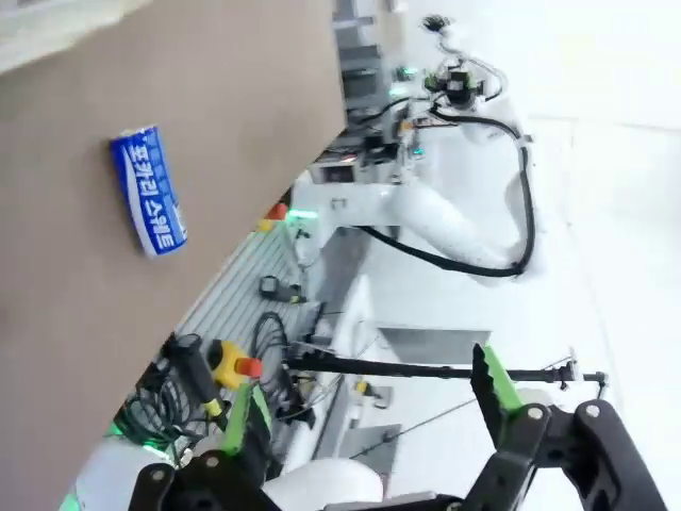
the point at [548, 36] vs the point at [355, 59] farther: point at [548, 36]
camera depth of the point at [630, 49] (meters): 2.5
the point at [657, 396] vs the point at [631, 285] nearer: point at [657, 396]
measured distance the point at [630, 49] to the point at [548, 36] (meters): 0.9
farther from viewpoint the point at [577, 449] vs the point at [54, 462]: point at [54, 462]
